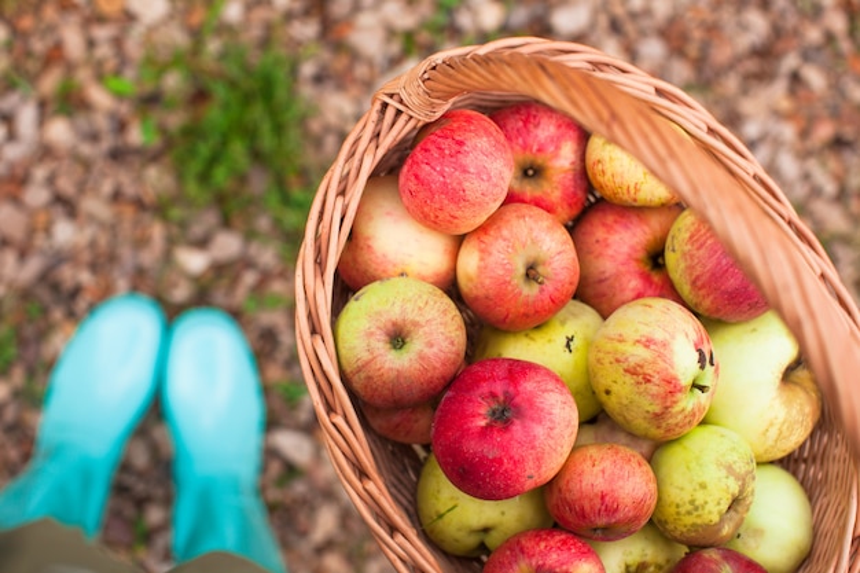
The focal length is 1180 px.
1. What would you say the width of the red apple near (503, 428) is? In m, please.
Somewhere near 0.069 metres.
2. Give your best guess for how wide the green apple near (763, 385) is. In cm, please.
Roughly 7.2 centimetres.
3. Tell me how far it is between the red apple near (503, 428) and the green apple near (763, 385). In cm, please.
The distance is about 14.8 centimetres.
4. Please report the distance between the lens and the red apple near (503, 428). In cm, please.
Looks like 54.4 centimetres.
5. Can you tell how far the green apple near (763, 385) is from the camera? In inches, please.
Estimated at 23.6 inches.
